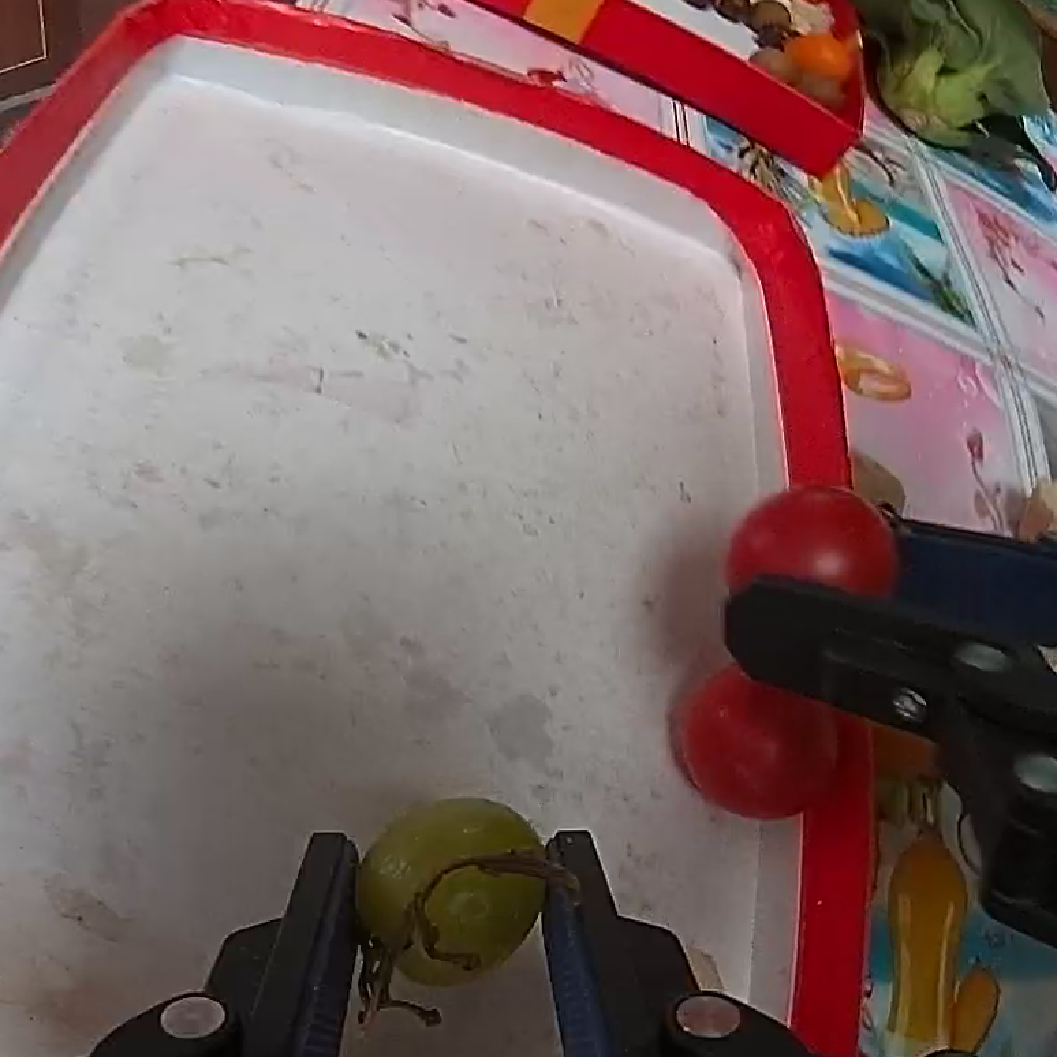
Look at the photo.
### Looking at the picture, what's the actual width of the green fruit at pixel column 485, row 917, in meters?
0.026 m

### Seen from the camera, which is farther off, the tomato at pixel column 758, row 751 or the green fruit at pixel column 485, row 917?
The tomato

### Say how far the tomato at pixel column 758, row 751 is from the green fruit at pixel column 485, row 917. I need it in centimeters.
7.0 cm

